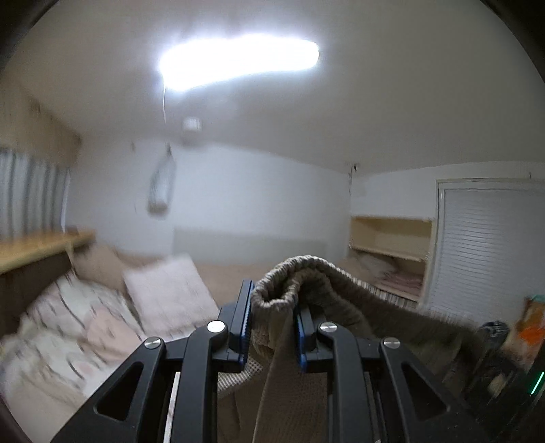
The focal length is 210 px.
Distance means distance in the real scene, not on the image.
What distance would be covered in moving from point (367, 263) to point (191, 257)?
1388mm

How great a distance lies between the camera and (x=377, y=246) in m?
1.691

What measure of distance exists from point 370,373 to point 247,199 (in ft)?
4.657

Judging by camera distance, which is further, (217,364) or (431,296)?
(431,296)

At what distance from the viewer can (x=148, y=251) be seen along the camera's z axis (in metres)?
1.180

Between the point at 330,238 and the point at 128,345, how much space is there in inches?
62.98

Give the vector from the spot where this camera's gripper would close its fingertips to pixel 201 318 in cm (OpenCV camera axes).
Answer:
(-32.9, 37.3, 77.7)

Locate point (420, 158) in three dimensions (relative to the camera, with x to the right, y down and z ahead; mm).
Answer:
(841, -423, 893)

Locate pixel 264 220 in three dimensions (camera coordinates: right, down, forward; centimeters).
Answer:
(-3.9, -8.9, 148.4)

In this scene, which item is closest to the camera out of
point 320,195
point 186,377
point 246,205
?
point 186,377

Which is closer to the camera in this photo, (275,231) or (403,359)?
(403,359)

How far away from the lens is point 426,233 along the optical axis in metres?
1.060

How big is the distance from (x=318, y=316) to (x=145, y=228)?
4.476ft

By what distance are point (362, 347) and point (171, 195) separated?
1.385m

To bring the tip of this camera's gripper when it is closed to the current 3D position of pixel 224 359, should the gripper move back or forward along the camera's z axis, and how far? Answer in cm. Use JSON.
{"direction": "back", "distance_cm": 6.7}

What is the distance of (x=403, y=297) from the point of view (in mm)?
1144

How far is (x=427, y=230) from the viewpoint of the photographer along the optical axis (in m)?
1.055

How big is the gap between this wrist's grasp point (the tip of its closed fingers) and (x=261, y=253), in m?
1.354

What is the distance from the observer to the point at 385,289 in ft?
4.427

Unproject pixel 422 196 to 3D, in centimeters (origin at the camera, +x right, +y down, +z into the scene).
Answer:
(96.5, -23.6, 105.5)

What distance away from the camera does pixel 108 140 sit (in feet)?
2.744

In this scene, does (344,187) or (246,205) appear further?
(344,187)

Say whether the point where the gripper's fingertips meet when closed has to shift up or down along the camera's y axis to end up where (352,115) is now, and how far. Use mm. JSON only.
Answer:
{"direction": "up", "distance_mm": 497}

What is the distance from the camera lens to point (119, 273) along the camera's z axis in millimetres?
1060

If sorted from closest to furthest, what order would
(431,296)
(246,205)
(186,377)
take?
(186,377) < (431,296) < (246,205)

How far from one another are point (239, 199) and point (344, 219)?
0.951 m

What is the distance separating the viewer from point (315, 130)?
2.780 feet
